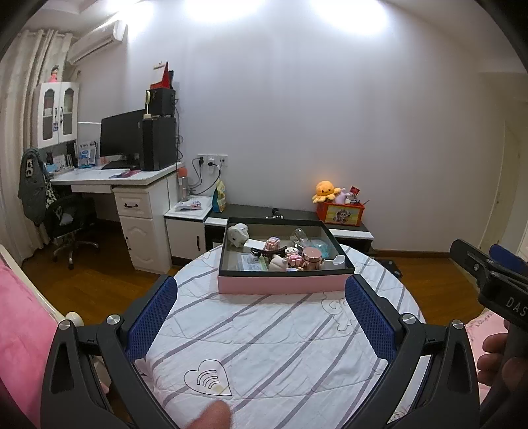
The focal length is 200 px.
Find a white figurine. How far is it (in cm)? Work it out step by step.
Location: (237, 234)
Opposite edges: (236, 224), (239, 247)
Apparent span = sqrt((239 - 236)^2 + (247 - 224)^2) = 23 px
Actual span ≈ 6.0 cm
Distance = focal length * actual span / apparent span = 200 * 6.0 / 23 = 52.2 cm
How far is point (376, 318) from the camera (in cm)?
7.0
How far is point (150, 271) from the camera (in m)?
1.339
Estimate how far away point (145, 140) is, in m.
1.135
